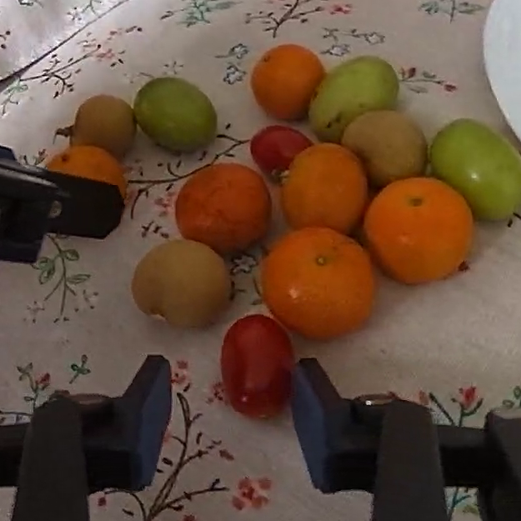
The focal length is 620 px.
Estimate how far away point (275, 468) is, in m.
0.163
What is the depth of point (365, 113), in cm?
20.5
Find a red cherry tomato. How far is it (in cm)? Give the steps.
Pixel: (257, 348)
Edge pixels: (257, 314), (257, 417)
Size in pixels = 417 - 314 = 103 px
True size ~ 2.9 cm
Depth = focal length * true size / size in pixels = 620 * 2.9 / 103 = 17.5 cm
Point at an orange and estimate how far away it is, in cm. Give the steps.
Pixel: (318, 283)
Edge pixels: (260, 283), (374, 283)
Size in pixels = 374 - 260 = 114 px
True size ~ 3.2 cm
Depth = focal length * true size / size in pixels = 620 * 3.2 / 114 = 17.4 cm
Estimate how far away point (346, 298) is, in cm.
16.7
